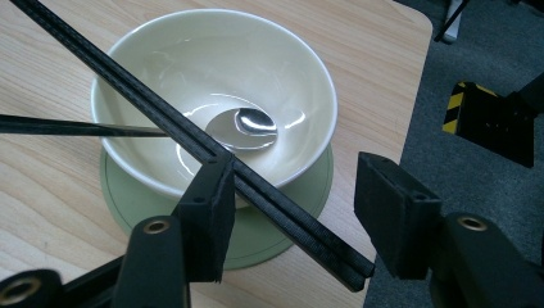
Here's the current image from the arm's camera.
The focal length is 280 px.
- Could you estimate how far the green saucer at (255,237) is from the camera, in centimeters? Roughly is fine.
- 17 cm or so.
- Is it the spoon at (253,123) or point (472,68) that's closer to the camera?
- The spoon at (253,123), I think.
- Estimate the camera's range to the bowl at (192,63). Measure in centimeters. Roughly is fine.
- Depth: 18 cm.
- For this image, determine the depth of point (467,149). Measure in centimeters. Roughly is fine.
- It's 110 cm away.
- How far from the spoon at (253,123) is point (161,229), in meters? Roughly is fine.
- Around 0.12 m.
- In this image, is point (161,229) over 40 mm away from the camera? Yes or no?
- Yes.
